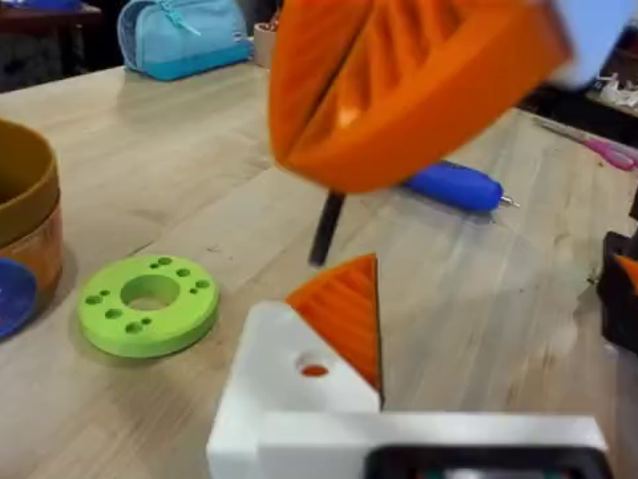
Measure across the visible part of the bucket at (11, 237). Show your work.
Real span ≈ 14.0 cm
Edge pixels: (9, 123), (9, 333)
Apparent span = 333 - 123 = 210 px
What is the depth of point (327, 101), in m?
0.100
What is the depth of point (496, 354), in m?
0.389
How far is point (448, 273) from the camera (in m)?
0.464
